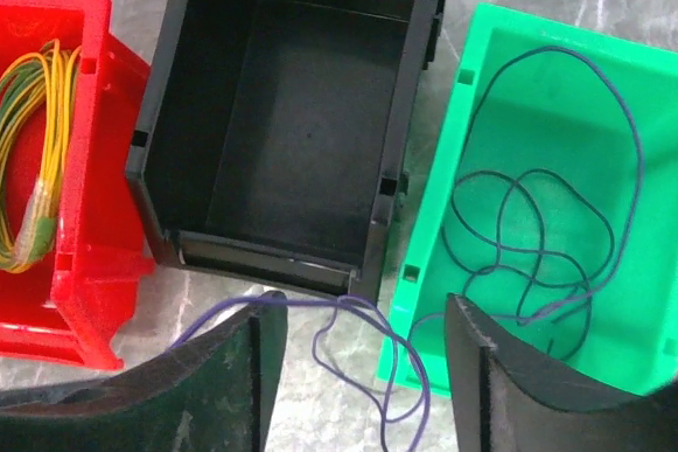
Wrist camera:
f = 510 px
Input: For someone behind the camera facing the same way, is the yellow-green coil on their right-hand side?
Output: no
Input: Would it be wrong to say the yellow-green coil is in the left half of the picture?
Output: no
